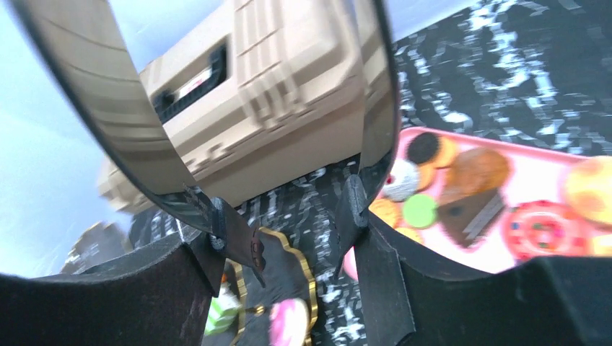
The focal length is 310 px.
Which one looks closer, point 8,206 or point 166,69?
point 166,69

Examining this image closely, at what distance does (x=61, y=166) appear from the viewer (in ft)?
2.46

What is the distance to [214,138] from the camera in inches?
14.94

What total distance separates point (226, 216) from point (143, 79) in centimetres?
48.0

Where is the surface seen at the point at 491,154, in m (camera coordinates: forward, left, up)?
(0.352, -0.209, 0.025)

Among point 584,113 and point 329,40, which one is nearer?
point 329,40

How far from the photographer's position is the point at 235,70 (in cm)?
35.4

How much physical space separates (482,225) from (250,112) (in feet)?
0.90

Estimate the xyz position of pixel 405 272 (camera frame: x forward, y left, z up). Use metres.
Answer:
(0.077, -0.024, -0.024)

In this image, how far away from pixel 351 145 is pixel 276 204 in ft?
0.58

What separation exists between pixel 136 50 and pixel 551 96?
653mm

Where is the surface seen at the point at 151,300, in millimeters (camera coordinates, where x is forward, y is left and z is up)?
(68, 34, -27)

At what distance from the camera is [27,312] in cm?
3.9

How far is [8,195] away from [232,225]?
805 millimetres

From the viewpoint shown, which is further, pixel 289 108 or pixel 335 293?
pixel 335 293

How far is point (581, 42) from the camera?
14.19 inches

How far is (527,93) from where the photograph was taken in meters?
0.38

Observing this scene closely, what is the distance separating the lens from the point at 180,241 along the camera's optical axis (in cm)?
9.1

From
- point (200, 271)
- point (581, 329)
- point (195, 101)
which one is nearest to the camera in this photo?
point (581, 329)

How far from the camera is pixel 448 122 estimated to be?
0.42 metres

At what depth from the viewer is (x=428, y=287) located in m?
0.07

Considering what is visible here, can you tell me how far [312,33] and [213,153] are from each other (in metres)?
0.18

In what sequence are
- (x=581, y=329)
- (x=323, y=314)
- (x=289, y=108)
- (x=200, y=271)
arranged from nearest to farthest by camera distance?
(x=581, y=329) → (x=200, y=271) → (x=289, y=108) → (x=323, y=314)
